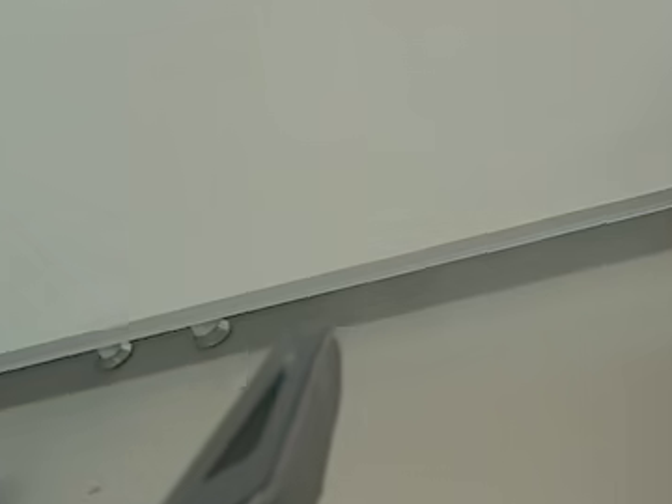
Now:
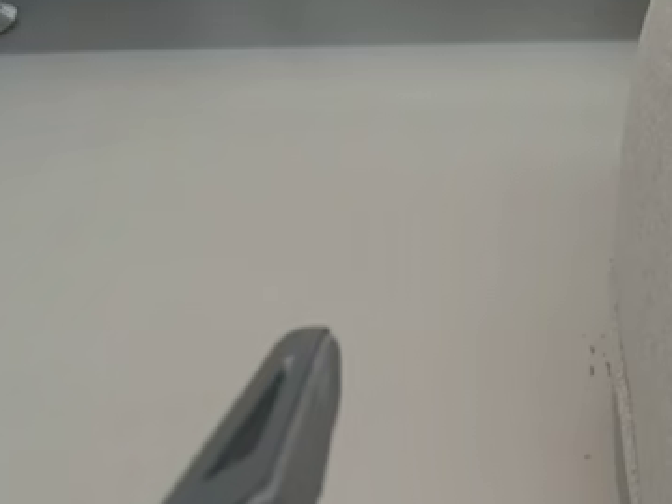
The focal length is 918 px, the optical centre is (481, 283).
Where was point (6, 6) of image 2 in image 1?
[223, 322]
